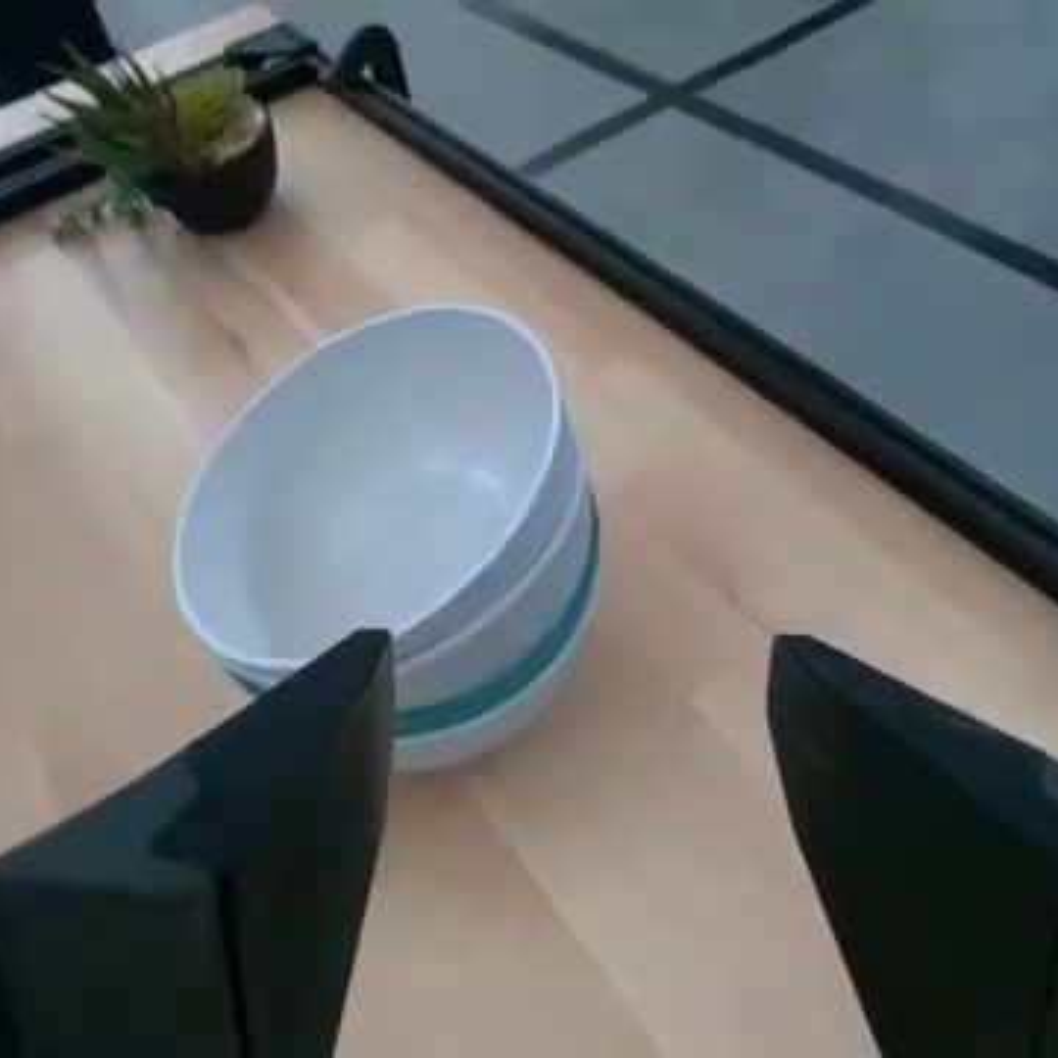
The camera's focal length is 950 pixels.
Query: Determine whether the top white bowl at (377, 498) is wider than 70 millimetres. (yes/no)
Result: Yes
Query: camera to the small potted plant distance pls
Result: That's 598 millimetres.
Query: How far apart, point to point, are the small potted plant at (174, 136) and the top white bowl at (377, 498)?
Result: That's roughly 357 millimetres.
